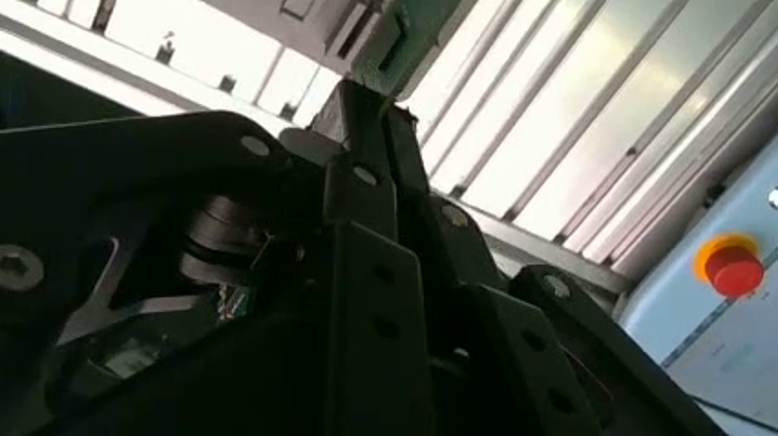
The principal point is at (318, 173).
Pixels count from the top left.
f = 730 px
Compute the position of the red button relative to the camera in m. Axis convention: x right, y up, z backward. (0.237, -0.055, -0.410)
